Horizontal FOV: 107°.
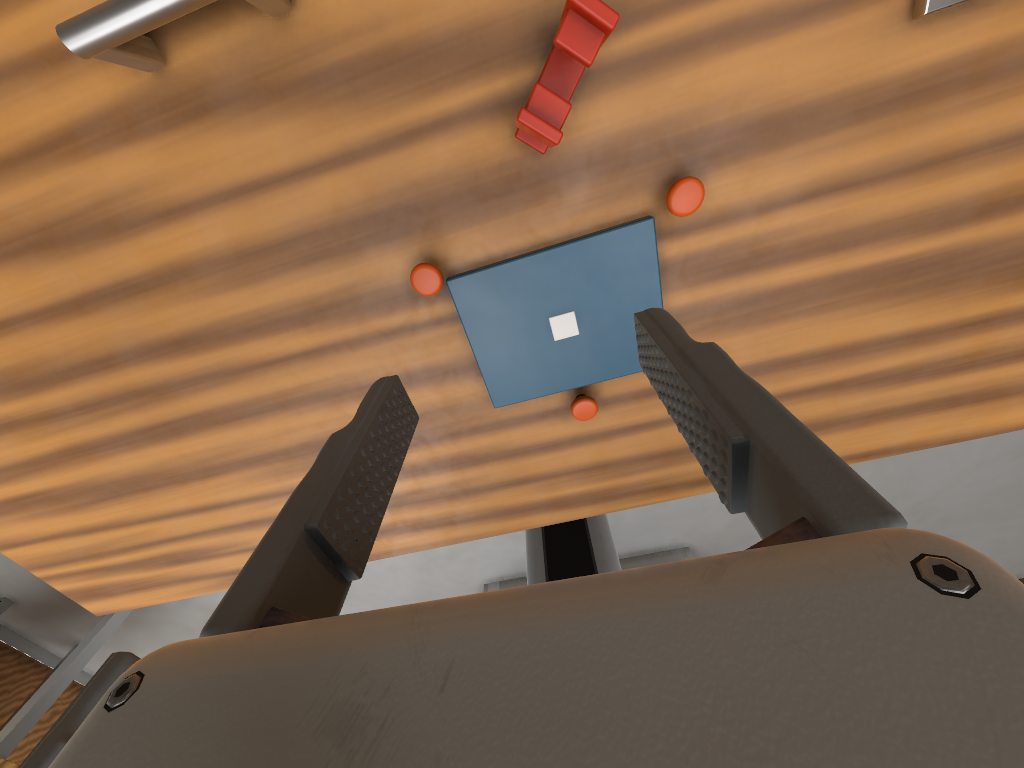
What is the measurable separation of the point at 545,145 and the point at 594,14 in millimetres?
82

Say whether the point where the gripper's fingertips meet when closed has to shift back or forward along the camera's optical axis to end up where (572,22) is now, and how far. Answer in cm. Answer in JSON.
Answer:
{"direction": "forward", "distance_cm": 6.7}

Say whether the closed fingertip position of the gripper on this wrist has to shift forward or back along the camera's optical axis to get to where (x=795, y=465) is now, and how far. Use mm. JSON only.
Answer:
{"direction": "back", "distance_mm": 83}

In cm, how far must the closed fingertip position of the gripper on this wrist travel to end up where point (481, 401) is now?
26.0

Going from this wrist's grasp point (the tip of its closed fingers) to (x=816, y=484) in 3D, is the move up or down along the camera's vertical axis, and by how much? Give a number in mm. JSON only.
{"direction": "down", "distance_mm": 22}

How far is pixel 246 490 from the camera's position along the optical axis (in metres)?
0.467

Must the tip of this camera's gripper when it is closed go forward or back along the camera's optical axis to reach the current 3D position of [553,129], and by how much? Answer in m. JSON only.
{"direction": "forward", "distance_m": 0.084}

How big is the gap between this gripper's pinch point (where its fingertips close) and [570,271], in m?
0.204

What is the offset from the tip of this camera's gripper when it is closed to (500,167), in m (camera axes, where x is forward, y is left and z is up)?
(0.149, 0.011, 0.162)

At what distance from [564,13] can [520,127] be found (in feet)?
0.198

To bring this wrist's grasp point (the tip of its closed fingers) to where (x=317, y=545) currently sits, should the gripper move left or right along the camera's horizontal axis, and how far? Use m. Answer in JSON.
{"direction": "left", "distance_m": 0.048}

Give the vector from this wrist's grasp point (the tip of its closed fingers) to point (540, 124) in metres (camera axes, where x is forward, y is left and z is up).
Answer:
(0.083, -0.015, 0.151)

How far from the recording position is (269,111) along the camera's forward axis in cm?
27.7

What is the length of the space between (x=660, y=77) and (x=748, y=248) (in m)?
0.152

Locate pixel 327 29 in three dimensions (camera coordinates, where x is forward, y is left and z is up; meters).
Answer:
(0.254, 0.124, 0.239)

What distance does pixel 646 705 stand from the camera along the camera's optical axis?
3.3cm

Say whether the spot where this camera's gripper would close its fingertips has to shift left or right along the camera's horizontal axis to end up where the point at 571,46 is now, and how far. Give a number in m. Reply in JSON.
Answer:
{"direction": "right", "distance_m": 0.032}

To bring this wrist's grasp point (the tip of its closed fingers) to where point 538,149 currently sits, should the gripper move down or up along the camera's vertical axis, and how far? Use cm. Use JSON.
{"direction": "up", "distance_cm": 16.9}

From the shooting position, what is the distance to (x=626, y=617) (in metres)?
0.040

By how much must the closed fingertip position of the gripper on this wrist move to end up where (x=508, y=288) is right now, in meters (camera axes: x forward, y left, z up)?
(0.184, 0.005, 0.077)
